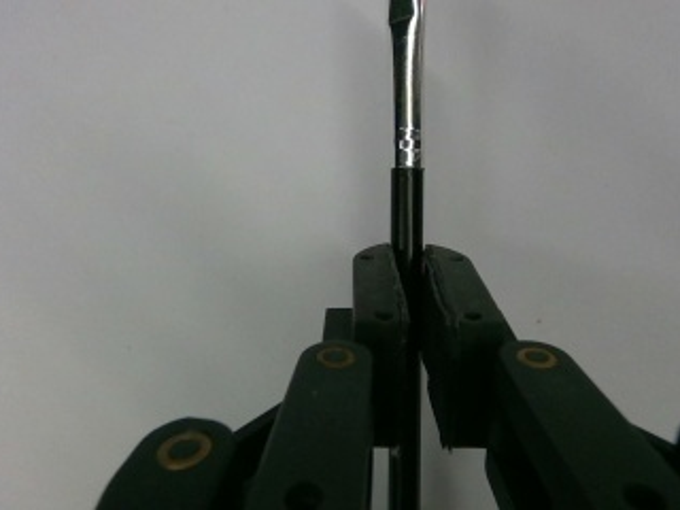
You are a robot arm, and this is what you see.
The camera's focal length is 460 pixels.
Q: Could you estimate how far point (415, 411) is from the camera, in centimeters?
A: Somewhere near 8.7cm.
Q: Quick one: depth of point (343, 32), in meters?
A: I'd estimate 0.139m.
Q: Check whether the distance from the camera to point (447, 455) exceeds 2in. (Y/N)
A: Y.
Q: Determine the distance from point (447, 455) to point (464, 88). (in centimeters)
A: Roughly 10.1cm.
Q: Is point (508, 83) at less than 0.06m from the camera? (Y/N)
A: N.
